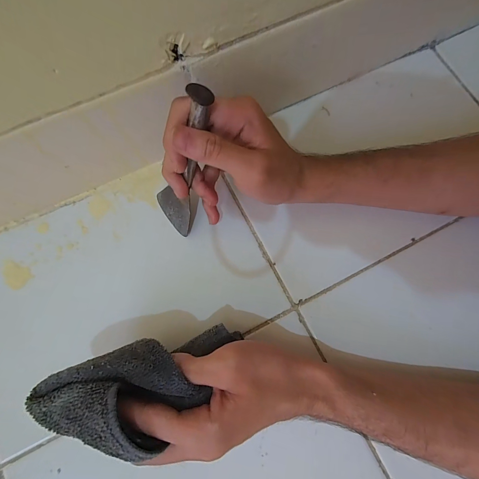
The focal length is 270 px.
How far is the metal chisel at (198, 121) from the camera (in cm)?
22.2
